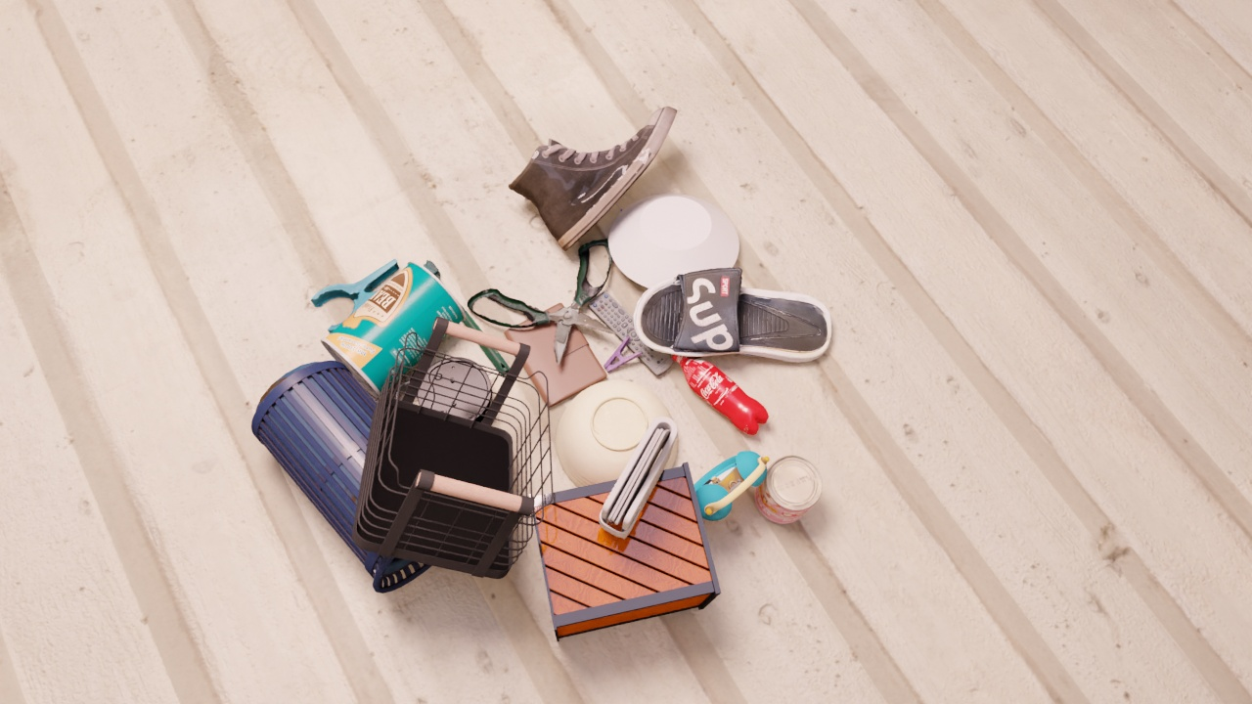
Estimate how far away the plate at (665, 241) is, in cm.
118.2
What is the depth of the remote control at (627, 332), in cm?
115.5
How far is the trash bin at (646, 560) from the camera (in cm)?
98.6
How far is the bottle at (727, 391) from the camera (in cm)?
111.6
